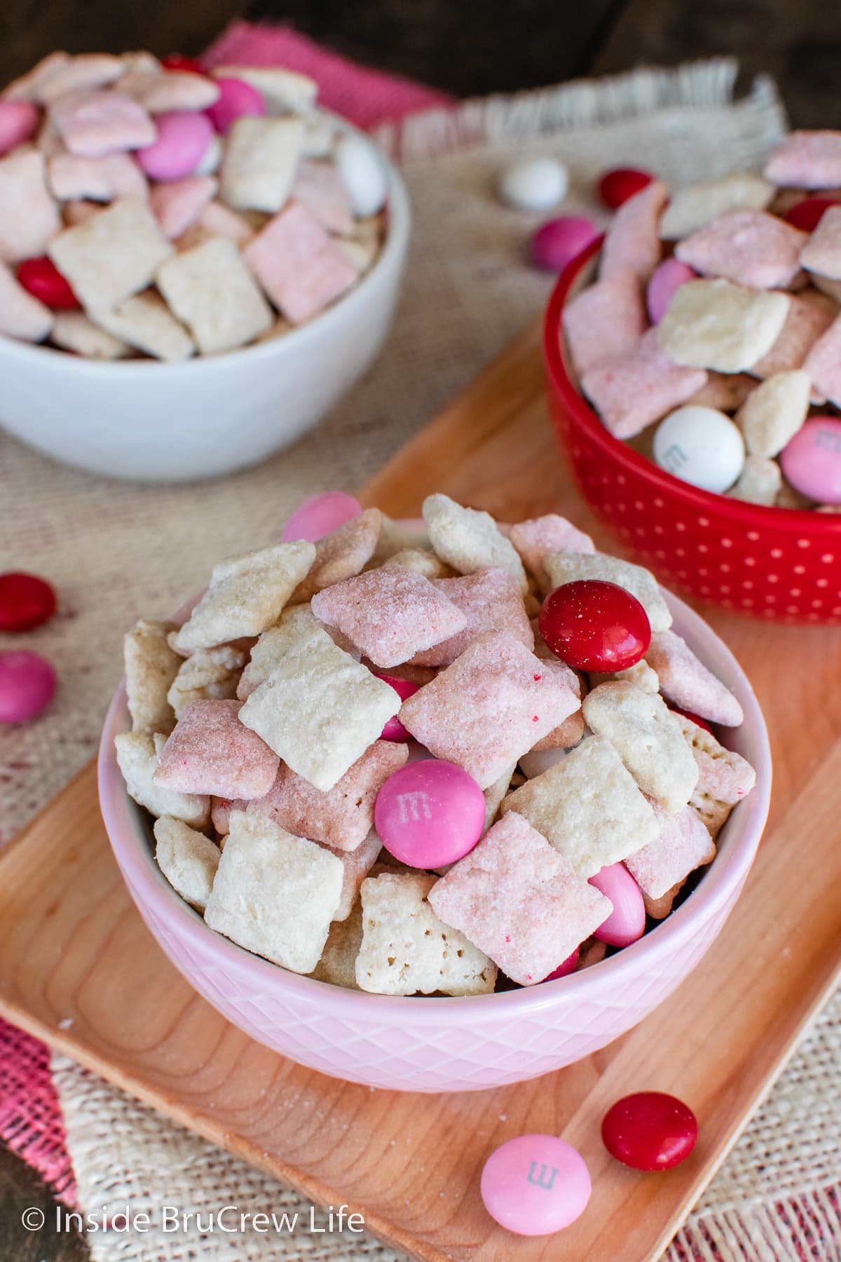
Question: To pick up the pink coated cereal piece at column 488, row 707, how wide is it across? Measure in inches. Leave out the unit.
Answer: 0.8

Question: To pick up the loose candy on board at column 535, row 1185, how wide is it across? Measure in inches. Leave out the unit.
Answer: 0.5

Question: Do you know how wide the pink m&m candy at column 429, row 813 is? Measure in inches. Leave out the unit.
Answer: 0.5

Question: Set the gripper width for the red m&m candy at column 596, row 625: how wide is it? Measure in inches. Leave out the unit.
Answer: 0.6

